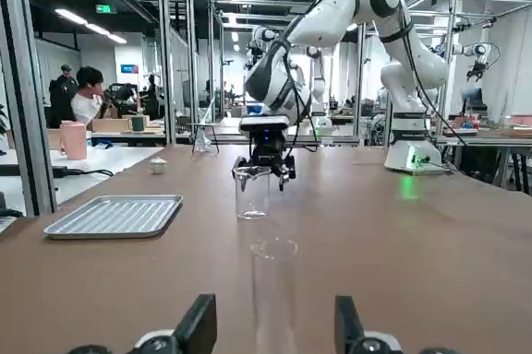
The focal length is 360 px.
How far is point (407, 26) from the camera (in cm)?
102.8
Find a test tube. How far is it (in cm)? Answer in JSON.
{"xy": [273, 255], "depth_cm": 14.8}
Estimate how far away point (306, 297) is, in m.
0.44
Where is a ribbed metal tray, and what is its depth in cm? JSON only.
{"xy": [110, 216], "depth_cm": 72.2}
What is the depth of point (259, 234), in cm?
65.0
